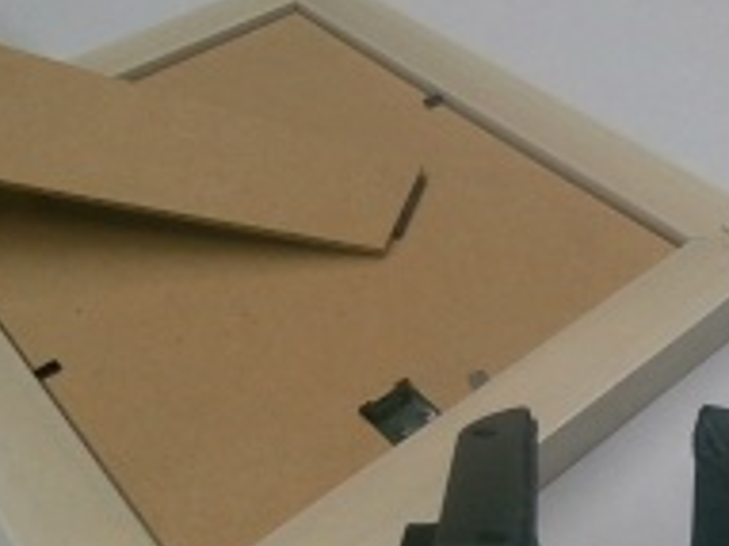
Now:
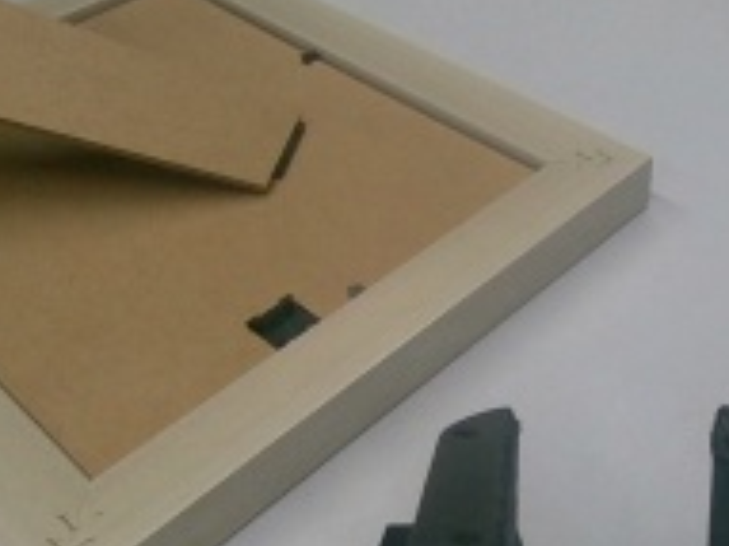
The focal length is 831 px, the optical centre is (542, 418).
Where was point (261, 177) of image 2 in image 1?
[378, 240]
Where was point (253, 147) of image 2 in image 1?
[371, 207]
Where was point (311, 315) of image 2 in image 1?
[429, 405]
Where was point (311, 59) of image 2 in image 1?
[434, 103]
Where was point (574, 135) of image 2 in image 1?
[720, 207]
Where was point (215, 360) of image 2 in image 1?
[325, 452]
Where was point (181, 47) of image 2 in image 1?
[300, 84]
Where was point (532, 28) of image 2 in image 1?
[667, 73]
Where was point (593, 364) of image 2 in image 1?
out of view
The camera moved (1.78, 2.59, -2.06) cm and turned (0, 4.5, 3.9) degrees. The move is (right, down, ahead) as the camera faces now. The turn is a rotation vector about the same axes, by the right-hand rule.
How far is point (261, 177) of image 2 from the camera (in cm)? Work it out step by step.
In image 1: (378, 240)
Lens distortion: small
With the camera's turn undone = (378, 240) rotated by (0, -4.5, -3.9) degrees = (297, 251)
Parallax in y = 251 - 177 = 74 px
Pixels from centre = 251 - 418 = -167 px
Depth = (focal length * move down - pixels from centre * move ahead) / parallax = (831 * 2.59 - (-167) * (-2.06)) / 74 = (2152.29 - 344.02) / 74 = 1808.27 / 74 = 24.4 cm
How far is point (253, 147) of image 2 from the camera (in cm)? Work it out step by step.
In image 1: (371, 207)
Lens distortion: small
With the camera's turn undone = (371, 207) rotated by (0, -4.5, -3.9) degrees = (287, 217)
Parallax in y = 217 - 147 = 70 px
Pixels from centre = 217 - 418 = -201 px
Depth = (focal length * move down - pixels from centre * move ahead) / parallax = (831 * 2.59 - (-201) * (-2.06)) / 70 = (2152.29 - 414.06) / 70 = 1738.23 / 70 = 24.8 cm
